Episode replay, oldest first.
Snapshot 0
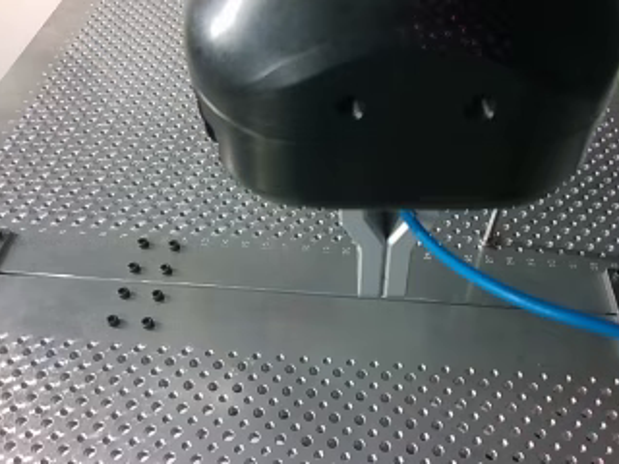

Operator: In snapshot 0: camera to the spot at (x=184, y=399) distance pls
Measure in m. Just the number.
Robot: 0.471
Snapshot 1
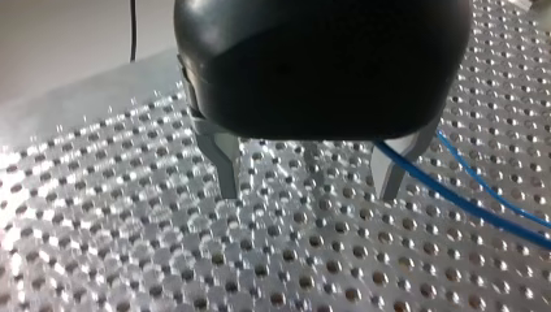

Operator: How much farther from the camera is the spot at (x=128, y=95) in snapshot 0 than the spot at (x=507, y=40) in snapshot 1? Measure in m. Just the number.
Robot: 0.379
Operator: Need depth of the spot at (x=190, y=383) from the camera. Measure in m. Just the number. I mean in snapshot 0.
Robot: 0.484
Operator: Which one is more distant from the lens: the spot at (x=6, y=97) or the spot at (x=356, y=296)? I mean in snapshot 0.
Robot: spot at (x=6, y=97)
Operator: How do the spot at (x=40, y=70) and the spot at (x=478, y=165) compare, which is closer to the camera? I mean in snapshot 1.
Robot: spot at (x=478, y=165)
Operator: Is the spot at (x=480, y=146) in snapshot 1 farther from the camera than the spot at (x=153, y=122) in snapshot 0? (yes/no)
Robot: no
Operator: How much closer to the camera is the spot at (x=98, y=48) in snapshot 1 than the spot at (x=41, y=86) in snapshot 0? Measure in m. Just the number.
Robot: 0.382
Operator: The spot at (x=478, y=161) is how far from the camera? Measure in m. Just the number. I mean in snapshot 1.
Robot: 0.292
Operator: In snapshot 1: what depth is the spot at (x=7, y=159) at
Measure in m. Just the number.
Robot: 0.295
